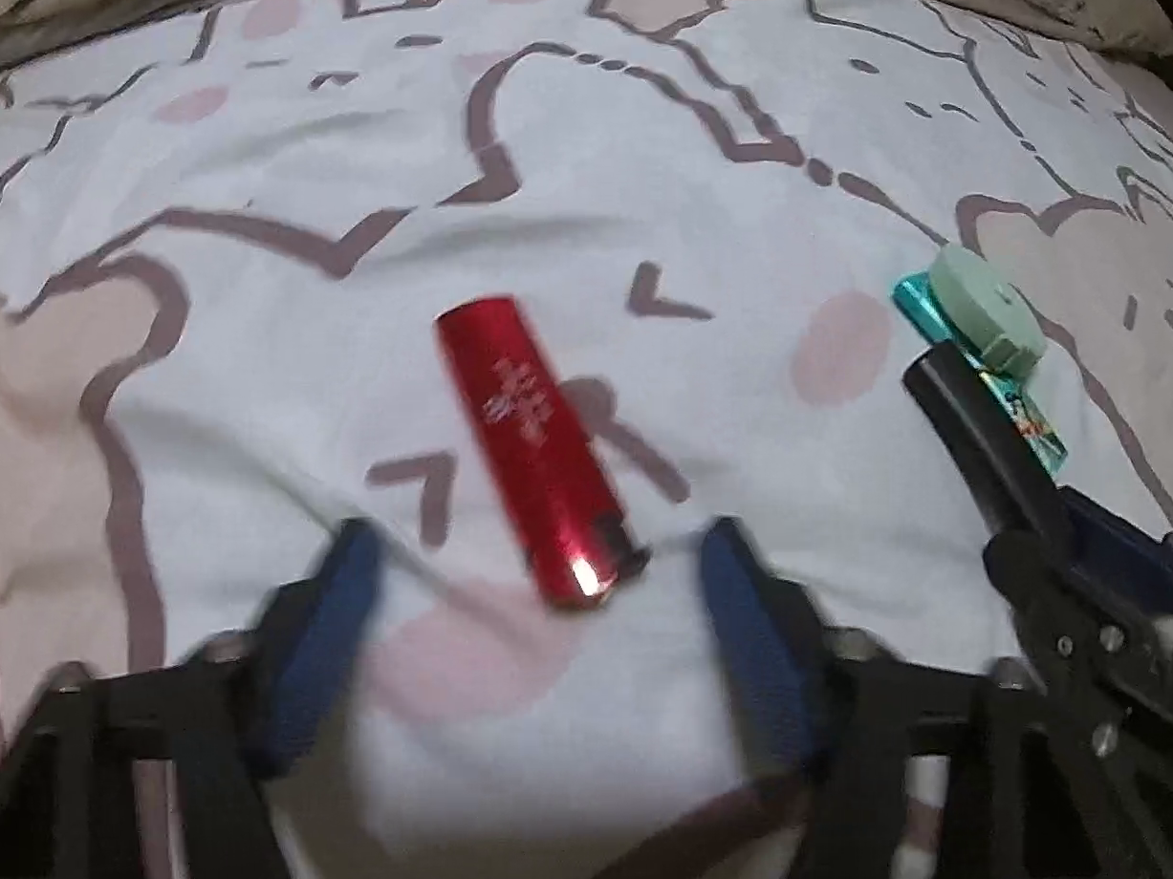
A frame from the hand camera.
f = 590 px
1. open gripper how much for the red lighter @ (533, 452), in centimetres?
Approximately 2.2 centimetres.
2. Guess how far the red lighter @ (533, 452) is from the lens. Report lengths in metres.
Roughly 0.123 metres.
